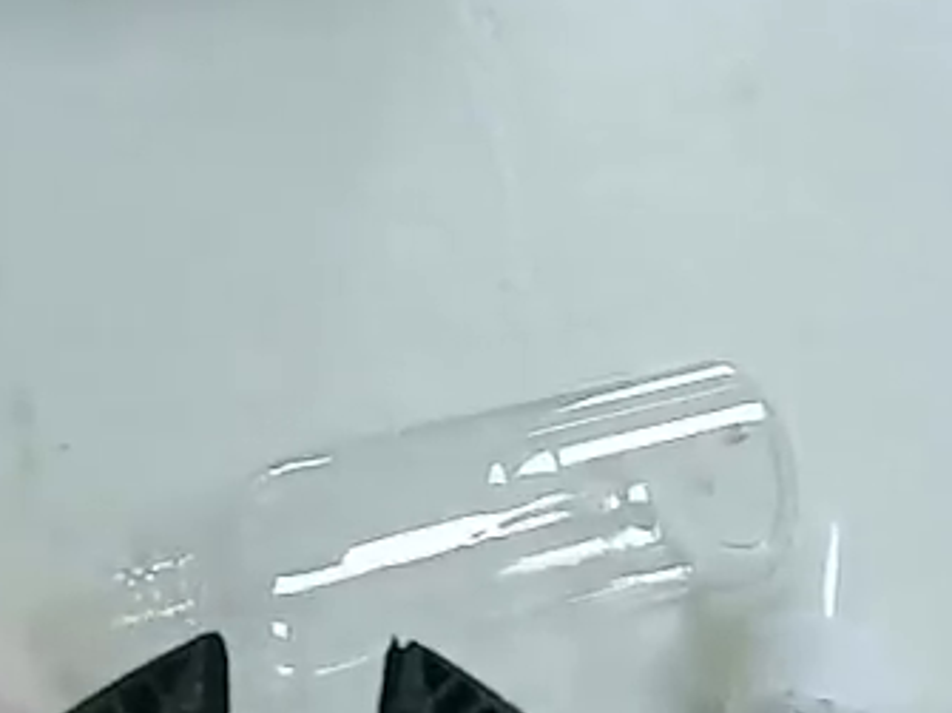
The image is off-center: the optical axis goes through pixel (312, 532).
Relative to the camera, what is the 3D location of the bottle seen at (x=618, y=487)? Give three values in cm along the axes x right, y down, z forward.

6.0, -0.9, 24.8

